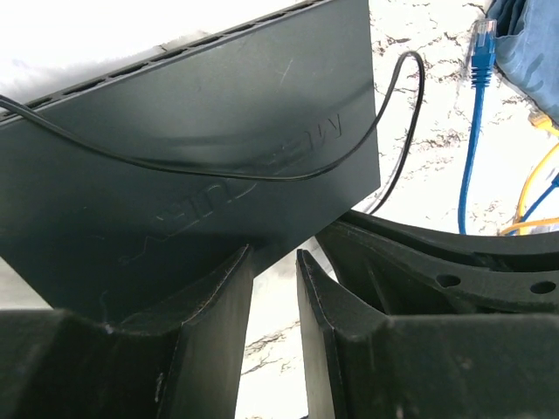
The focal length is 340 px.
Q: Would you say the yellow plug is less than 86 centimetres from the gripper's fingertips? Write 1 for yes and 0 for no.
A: 1
